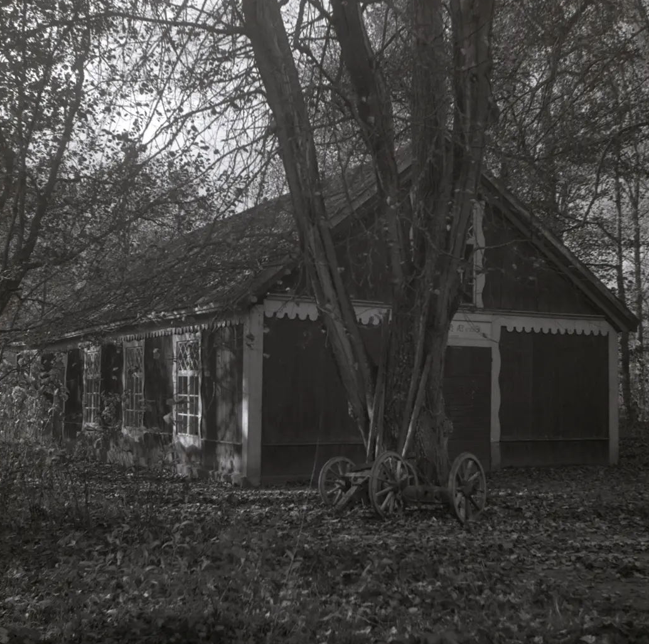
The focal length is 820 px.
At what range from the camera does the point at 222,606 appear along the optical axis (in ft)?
18.8

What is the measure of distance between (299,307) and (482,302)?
438cm

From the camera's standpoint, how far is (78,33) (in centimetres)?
1104

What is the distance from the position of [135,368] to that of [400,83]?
8.94 m

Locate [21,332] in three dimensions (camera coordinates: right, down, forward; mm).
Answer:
(-5044, 177, 13663)

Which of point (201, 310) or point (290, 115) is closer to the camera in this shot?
point (290, 115)

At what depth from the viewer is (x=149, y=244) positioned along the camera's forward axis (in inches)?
464

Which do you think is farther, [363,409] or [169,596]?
[363,409]

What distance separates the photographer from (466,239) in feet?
35.0

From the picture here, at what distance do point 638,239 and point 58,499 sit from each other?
1937cm

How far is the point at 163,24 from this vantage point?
9.70m

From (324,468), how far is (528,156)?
4.78 meters

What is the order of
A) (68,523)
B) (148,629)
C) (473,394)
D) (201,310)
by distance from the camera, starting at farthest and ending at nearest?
(473,394), (201,310), (68,523), (148,629)

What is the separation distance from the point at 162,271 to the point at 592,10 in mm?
7580

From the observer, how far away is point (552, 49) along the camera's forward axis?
37.0 feet

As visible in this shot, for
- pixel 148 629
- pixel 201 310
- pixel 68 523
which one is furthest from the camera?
pixel 201 310

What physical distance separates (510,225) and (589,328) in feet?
10.4

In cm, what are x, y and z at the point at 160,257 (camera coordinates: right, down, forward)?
(-214, -85, 1078)

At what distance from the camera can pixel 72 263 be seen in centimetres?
1311

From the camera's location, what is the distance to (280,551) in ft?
25.8

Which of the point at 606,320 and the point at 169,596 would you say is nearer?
the point at 169,596

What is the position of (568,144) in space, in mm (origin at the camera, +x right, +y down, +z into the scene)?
(3353, -2442, 11306)

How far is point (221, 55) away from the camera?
10.1 m
